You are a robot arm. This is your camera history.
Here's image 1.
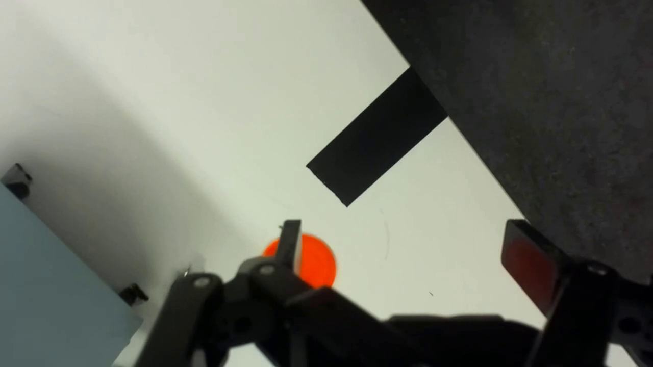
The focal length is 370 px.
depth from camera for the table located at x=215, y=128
293 mm
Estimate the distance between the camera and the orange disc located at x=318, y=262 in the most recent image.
327 mm
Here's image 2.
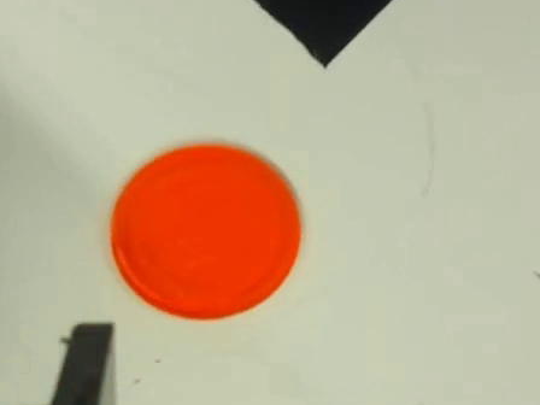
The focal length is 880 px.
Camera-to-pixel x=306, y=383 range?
341 mm
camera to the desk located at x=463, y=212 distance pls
321 mm
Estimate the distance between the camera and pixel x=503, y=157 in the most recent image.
314 mm
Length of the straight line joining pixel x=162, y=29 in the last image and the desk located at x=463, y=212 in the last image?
124 mm
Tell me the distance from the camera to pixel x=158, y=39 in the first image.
276 mm
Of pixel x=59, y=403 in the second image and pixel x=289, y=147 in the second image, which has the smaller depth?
Pixel x=59, y=403 in the second image
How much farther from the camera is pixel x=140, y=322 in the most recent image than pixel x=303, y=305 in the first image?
230 mm
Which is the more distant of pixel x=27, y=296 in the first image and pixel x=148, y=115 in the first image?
Pixel x=148, y=115 in the first image
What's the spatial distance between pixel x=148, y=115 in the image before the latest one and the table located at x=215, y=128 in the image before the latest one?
51 mm
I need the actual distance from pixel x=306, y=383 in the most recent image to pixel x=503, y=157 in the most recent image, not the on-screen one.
111 mm
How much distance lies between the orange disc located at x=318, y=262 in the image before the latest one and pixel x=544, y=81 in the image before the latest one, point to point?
1009 mm
